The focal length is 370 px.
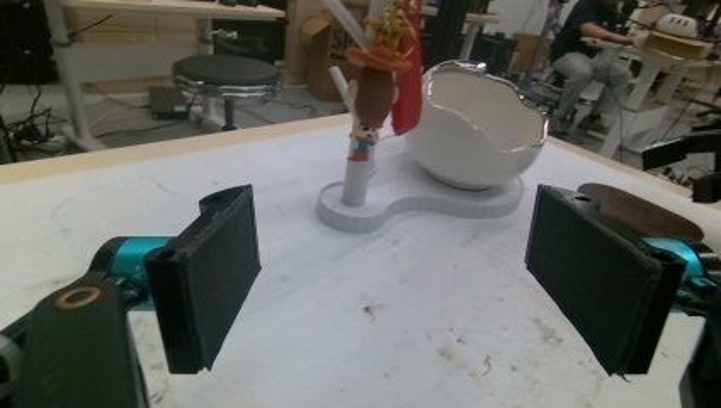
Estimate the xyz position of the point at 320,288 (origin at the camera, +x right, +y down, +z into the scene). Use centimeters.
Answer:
(-2.6, 5.4, 23.6)

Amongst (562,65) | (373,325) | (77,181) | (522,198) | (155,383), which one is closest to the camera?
(155,383)

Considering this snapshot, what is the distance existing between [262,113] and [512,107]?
2.083 m

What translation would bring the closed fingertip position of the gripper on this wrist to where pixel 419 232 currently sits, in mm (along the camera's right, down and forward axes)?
(39, 16, 196)

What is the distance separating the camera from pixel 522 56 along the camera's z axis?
3806 millimetres

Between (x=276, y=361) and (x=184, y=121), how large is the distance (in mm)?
2067

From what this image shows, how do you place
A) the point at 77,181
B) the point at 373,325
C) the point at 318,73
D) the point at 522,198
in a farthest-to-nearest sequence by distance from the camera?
the point at 318,73 > the point at 522,198 > the point at 77,181 > the point at 373,325

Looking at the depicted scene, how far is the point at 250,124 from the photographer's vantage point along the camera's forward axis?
2.071 meters

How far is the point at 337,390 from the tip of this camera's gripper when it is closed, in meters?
0.108

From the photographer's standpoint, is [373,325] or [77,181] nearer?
[373,325]

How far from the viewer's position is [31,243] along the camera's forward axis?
22.5 cm

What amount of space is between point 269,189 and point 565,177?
0.377 m

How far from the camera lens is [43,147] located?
1464 mm

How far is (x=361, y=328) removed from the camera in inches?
8.40

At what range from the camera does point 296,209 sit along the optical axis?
307mm

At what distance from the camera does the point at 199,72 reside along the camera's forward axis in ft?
3.331

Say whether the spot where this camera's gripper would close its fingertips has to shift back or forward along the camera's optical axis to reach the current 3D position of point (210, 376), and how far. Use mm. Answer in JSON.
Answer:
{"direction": "forward", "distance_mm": 60}

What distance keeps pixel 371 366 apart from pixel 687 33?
2.764 meters

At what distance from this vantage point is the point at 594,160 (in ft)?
2.000

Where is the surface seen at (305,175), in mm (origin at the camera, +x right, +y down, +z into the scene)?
(-54, -27, 359)

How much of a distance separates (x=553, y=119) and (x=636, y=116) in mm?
808

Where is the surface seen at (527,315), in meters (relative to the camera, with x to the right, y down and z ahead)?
(0.112, 0.075, 0.246)

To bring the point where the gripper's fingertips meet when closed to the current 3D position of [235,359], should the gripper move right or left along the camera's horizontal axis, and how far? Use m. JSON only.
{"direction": "left", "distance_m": 0.072}

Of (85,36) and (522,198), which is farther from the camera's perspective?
(85,36)

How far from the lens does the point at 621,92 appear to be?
270.2 centimetres

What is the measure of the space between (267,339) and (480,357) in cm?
12.0

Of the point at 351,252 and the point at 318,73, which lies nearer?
the point at 351,252
